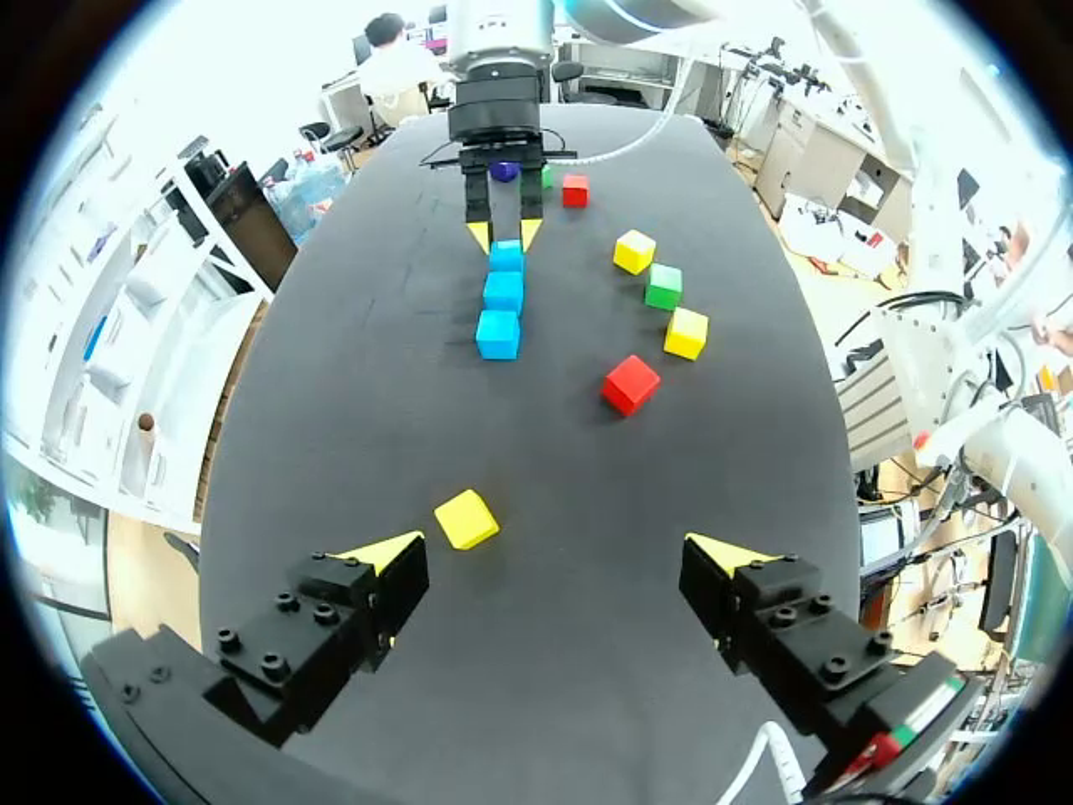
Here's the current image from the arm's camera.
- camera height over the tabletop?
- About 25.9 centimeters
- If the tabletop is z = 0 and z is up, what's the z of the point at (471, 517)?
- About 2.8 centimeters
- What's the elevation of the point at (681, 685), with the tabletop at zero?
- About 0.0 centimeters
